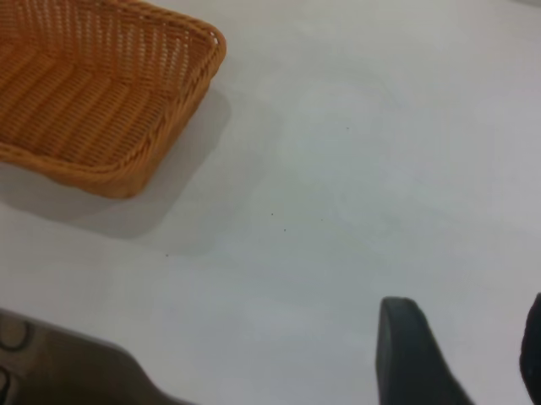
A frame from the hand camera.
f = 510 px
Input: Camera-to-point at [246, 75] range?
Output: about 56.6 cm
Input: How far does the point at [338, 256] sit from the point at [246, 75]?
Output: about 23.3 cm
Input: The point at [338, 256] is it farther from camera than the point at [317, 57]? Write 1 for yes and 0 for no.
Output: 0
